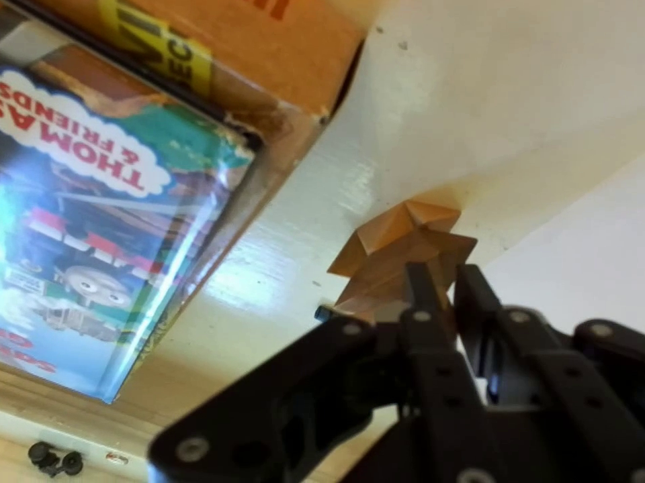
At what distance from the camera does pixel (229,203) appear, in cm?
15.2 cm
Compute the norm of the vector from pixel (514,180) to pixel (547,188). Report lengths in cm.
1.4 cm
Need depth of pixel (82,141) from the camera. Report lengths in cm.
14.4 cm
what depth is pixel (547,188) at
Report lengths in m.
0.192 m
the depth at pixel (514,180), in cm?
19.4 cm
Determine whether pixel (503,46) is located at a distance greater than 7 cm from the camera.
Yes
